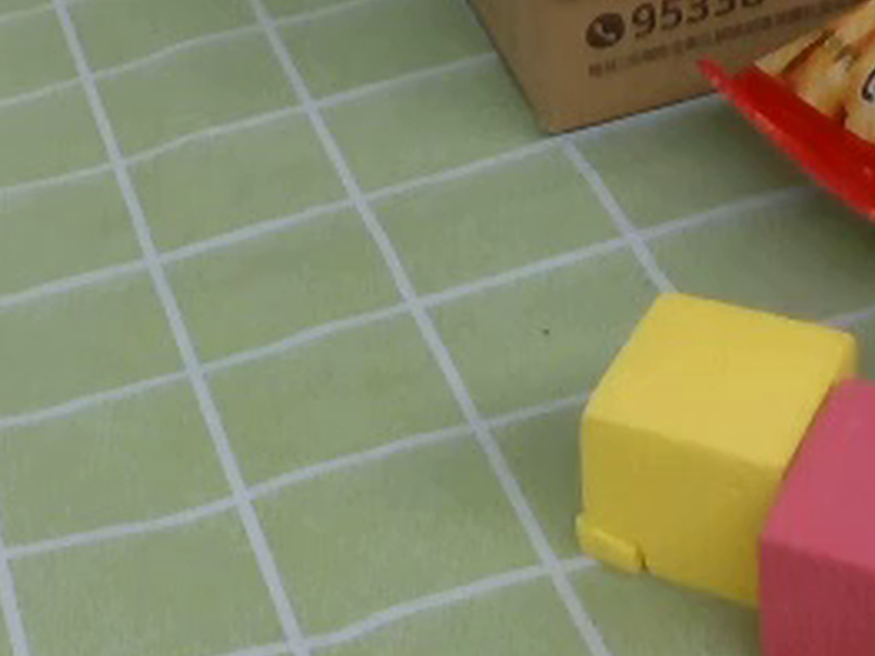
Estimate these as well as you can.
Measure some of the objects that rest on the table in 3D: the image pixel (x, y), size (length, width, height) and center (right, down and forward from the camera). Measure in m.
- yellow cube: [690, 437], [0.037, 0.035, 0.035], [0.047, 0.023, 0.358] m

